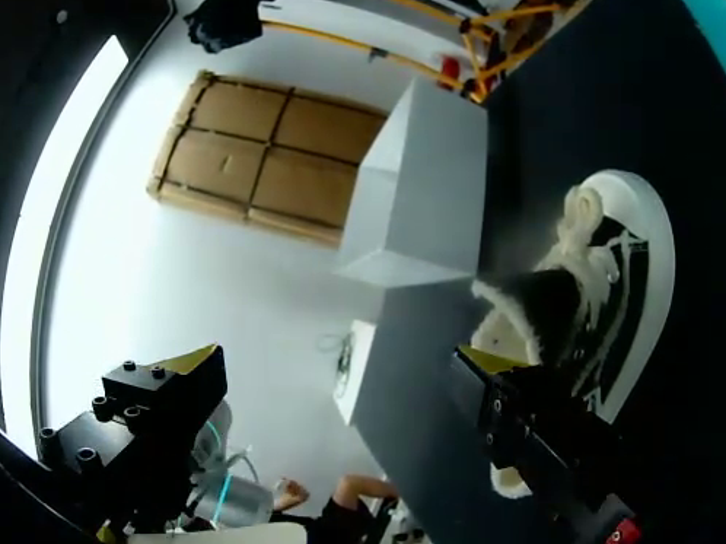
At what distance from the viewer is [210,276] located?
143.6 centimetres

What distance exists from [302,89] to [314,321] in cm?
126.8

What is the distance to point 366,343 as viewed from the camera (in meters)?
1.281

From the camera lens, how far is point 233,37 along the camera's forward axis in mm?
985

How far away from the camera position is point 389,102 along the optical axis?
1.670 meters

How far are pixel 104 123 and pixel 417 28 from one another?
215.9 centimetres

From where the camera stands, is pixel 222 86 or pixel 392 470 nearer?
pixel 392 470

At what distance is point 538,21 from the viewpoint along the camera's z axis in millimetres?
1145

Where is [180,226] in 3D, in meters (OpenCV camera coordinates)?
(-0.955, -0.221, 1.405)

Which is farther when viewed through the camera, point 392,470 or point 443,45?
point 443,45

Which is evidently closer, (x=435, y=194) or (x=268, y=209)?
(x=435, y=194)

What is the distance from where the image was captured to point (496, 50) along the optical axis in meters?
1.548

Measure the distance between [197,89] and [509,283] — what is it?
1884mm

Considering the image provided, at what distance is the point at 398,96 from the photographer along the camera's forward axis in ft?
5.511

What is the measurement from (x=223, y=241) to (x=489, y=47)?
6.857 feet

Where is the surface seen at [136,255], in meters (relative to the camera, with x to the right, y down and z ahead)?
(-1.207, -0.058, 1.333)

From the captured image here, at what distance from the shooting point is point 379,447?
53.6cm

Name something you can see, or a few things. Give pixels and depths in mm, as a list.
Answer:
- sneaker [601,276]: 145 mm
